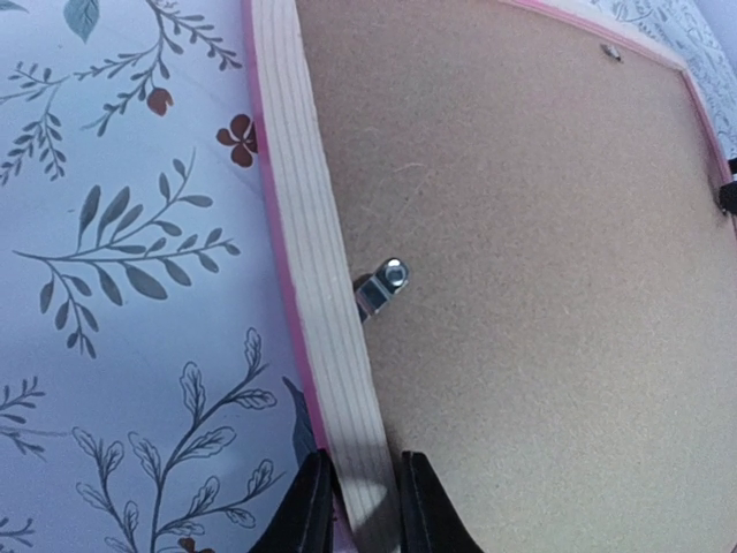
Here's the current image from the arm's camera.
Q: Of point [532, 476] and point [83, 300], which lies nearer to the camera?
A: point [83, 300]
Q: Distance from point [279, 392] to point [181, 95]?
A: 9.4 centimetres
Q: Check whether the distance from the camera to point [31, 304] is below 20 centimetres. True or false?
A: true
Q: Estimate the camera's range to point [181, 95].
A: 10.5 centimetres
